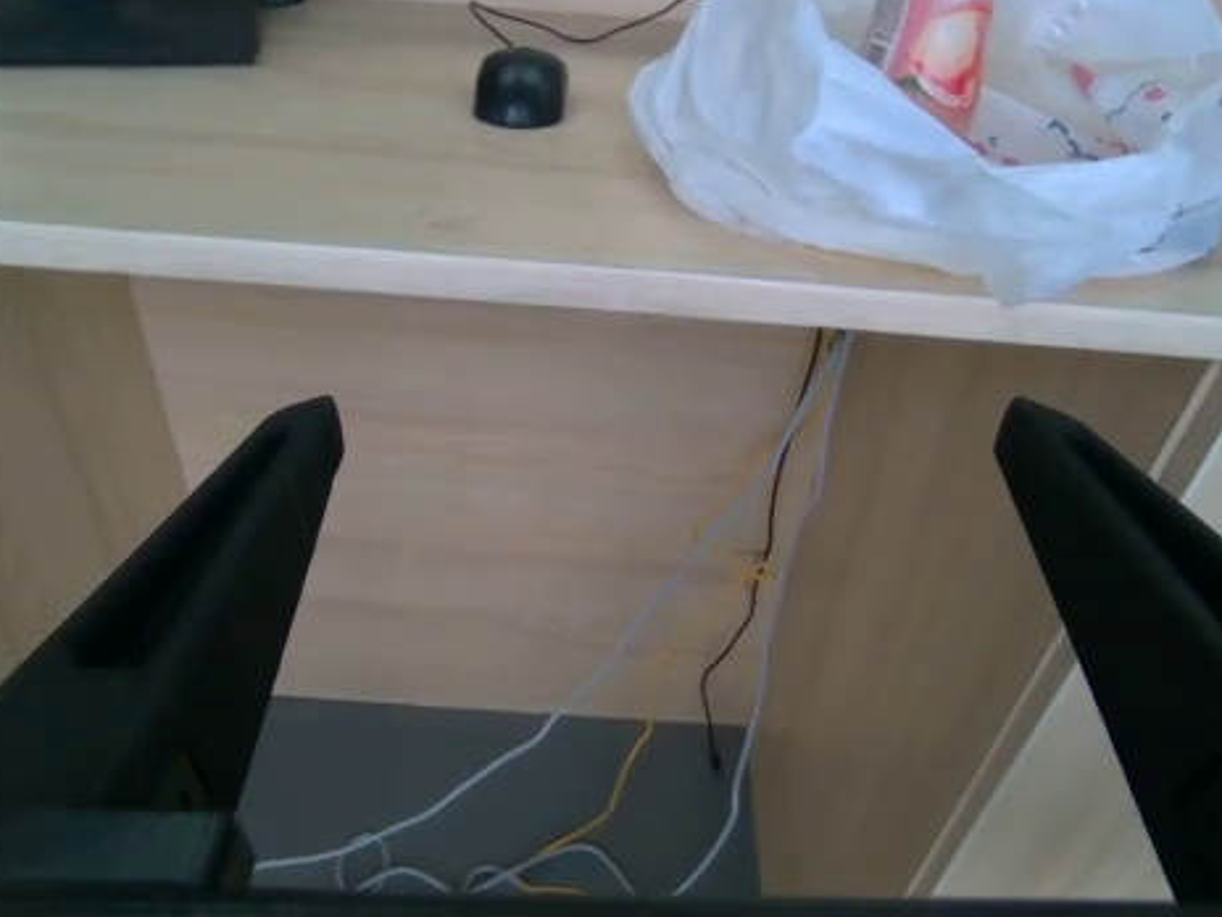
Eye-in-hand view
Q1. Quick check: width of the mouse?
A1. Approximately 49 millimetres.

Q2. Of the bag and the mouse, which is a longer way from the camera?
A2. Probably the mouse.

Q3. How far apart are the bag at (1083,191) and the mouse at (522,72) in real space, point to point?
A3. 291 millimetres

